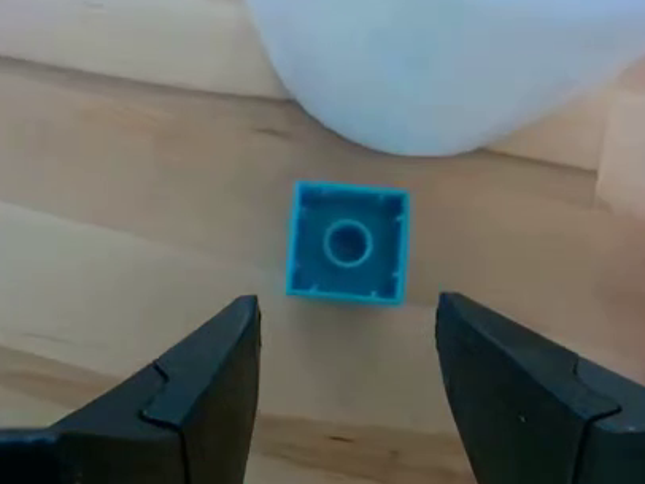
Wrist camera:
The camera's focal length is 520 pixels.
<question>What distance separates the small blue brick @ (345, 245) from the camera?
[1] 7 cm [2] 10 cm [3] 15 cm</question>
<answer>[3] 15 cm</answer>
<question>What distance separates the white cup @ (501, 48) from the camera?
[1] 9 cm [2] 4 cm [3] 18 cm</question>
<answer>[1] 9 cm</answer>
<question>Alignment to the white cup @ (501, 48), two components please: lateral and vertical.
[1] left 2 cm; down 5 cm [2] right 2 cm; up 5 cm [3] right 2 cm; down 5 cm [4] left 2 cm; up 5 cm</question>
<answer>[2] right 2 cm; up 5 cm</answer>
